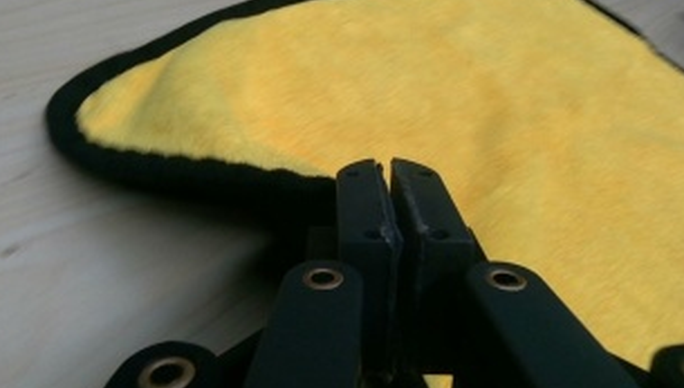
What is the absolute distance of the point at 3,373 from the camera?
0.370ft

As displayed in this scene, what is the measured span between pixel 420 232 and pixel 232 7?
7.10 inches

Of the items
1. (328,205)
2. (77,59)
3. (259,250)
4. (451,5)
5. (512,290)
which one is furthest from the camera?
(451,5)

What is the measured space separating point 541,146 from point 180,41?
0.167 meters

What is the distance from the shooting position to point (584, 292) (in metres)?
0.181

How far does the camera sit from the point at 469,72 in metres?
0.246

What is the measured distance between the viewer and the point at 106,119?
160mm

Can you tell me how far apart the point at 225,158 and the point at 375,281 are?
8.1 cm

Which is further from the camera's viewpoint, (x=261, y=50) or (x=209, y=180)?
(x=261, y=50)

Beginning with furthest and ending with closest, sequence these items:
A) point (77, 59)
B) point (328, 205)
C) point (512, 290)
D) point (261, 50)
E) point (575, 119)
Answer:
1. point (575, 119)
2. point (261, 50)
3. point (77, 59)
4. point (328, 205)
5. point (512, 290)

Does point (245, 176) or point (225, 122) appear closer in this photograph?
point (245, 176)

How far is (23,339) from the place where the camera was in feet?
0.387

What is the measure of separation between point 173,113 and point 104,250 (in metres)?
0.051

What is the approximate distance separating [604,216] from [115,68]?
0.688 feet

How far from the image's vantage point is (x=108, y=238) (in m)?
0.140

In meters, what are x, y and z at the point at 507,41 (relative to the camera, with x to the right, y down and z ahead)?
(0.097, -0.089, 0.278)

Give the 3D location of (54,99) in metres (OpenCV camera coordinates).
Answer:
(-0.096, -0.032, 0.160)

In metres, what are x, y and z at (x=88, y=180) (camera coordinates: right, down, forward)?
(-0.078, -0.004, 0.148)

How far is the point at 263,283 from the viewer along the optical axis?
5.72 inches

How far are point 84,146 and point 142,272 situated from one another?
4.6 cm

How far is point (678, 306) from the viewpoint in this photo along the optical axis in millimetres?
196

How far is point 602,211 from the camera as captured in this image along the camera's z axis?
214 millimetres

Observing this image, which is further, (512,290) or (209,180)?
(209,180)
